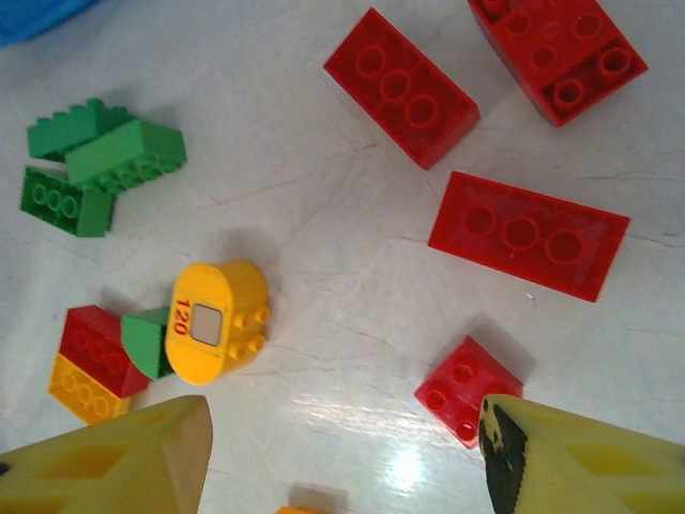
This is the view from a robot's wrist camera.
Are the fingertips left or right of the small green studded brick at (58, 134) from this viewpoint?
Right.
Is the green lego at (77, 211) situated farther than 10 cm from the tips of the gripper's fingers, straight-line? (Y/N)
Y.
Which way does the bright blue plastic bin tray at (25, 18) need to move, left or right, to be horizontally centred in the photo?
Right.
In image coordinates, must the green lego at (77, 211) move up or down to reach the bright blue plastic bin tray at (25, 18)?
Up.
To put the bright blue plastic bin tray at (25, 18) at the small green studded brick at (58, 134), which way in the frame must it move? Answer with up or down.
Down.
